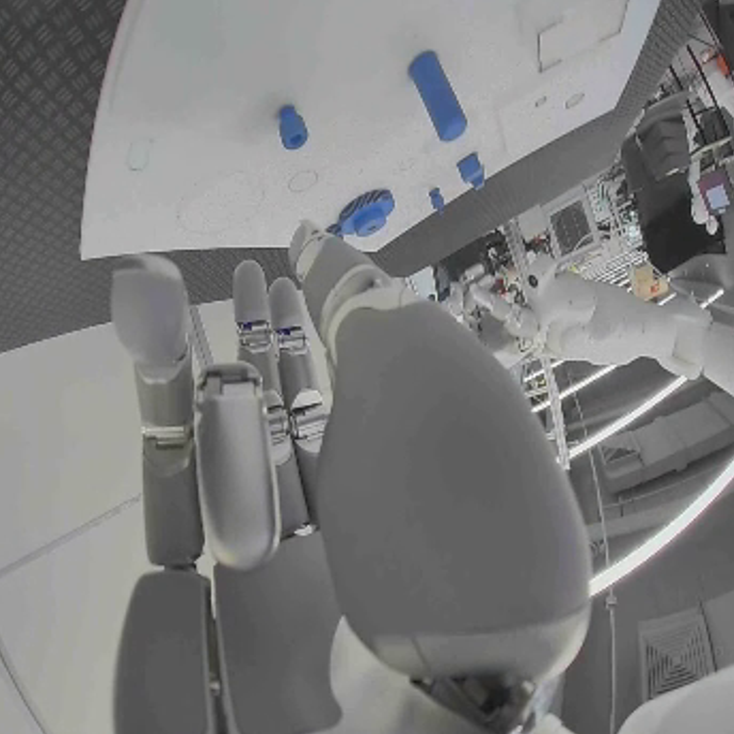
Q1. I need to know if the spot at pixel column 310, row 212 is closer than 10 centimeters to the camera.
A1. no

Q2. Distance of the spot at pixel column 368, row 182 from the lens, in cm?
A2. Roughly 24.2 centimeters.

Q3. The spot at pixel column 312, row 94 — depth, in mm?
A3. 124 millimeters from the camera.

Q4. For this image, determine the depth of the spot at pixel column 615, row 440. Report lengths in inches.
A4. 91.7 inches from the camera.

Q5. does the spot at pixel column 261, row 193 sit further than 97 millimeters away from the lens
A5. yes

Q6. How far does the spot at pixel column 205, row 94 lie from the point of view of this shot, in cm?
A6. It's roughly 9.4 centimeters from the lens.

